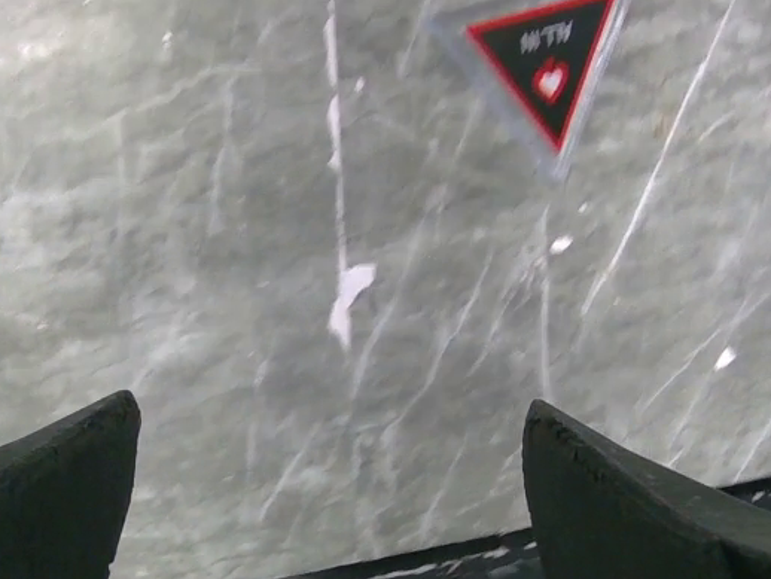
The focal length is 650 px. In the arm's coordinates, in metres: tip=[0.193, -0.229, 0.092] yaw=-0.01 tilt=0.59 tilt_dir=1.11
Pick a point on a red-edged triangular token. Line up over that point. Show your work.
Red-edged triangular token: pixel (541, 42)
Where the gripper would land: (274, 301)
Error right in the image ≈ 0.090 m
Error up in the image ≈ 0.085 m
Image right, in the arm's axes = (cos(yaw), sin(yaw)) = (cos(-0.01), sin(-0.01)) = (1.000, -0.010)
Image up, in the arm's axes = (-sin(yaw), cos(yaw)) = (0.010, 1.000)
Move = error right × image right + error up × image up = 0.090 × (1.000, -0.010) + 0.085 × (0.010, 1.000) = (0.091, 0.084) m
New position = tip + move = (0.193, -0.229) + (0.091, 0.084) = (0.284, -0.145) m
Distance to move = √(0.091² + 0.084²) = 0.124 m
Lined up already (within 0.02 m)? 0.124 ≥ 0.02, so no
